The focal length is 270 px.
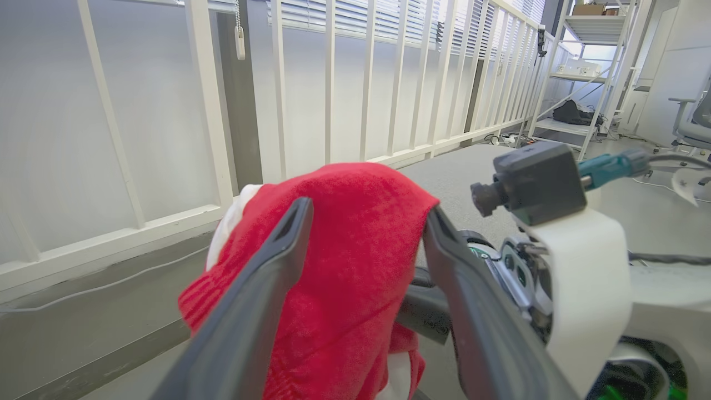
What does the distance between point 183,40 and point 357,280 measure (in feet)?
3.061

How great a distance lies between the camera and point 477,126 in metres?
2.172

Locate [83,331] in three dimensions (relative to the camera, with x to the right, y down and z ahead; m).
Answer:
(-0.599, 0.310, 0.560)

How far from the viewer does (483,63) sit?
73.93 inches

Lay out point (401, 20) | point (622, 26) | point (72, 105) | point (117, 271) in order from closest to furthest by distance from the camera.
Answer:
point (72, 105)
point (117, 271)
point (401, 20)
point (622, 26)

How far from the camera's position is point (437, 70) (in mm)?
1487

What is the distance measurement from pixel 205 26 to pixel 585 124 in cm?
376.4

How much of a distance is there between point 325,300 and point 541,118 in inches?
152.10

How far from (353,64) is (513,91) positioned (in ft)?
6.891

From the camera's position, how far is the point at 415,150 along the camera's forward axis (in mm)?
1406

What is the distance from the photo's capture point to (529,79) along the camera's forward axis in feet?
8.943

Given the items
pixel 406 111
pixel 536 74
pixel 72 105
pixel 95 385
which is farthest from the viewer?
pixel 536 74

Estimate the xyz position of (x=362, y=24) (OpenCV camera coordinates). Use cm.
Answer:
(2.9, -65.1, 103.6)

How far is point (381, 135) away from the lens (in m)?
1.296

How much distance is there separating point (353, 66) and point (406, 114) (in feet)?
1.266

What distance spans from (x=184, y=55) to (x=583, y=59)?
4043 mm

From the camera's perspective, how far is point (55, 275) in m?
0.689

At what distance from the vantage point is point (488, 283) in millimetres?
70

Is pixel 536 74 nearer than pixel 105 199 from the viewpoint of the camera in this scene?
No

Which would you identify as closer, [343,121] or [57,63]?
[57,63]

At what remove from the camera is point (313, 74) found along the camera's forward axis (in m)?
1.085

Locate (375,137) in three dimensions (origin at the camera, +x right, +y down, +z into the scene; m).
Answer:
(0.095, -0.255, 1.264)
